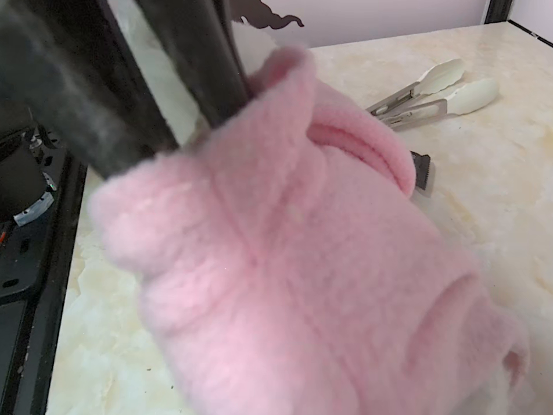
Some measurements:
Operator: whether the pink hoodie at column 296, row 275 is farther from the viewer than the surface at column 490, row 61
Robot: no
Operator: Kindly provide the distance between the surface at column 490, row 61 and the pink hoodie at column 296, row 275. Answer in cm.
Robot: 63.4 cm
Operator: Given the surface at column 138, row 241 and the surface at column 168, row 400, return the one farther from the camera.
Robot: the surface at column 168, row 400
